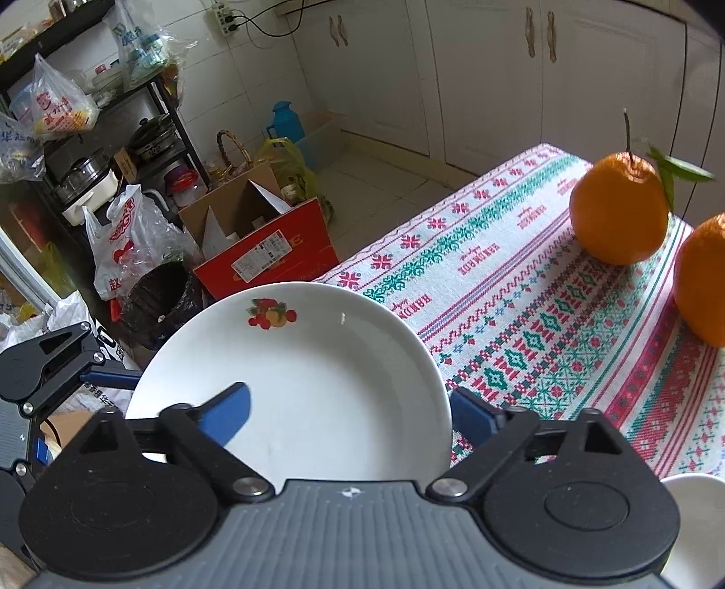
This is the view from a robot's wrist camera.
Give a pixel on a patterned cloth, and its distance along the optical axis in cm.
520,290, 20.2 cm
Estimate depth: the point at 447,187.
121.0 cm
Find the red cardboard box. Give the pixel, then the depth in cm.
268,249, 71.0 cm
